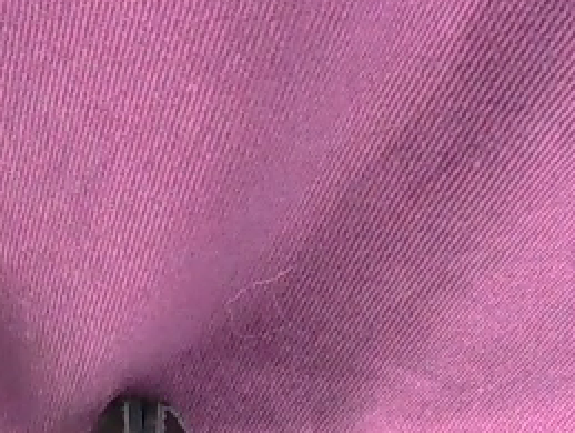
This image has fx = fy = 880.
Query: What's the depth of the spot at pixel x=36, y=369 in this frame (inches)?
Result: 5.1
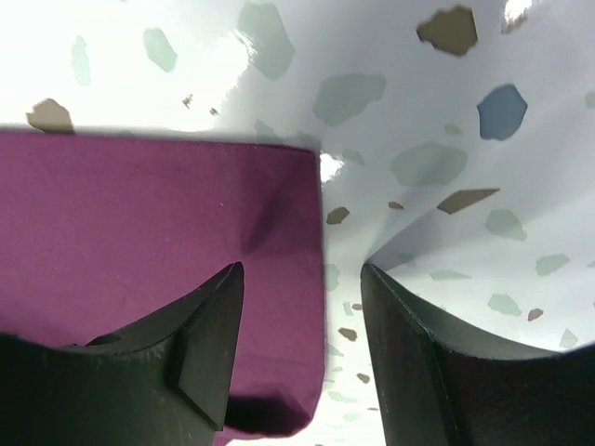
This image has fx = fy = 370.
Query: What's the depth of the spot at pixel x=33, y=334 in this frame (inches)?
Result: 10.5
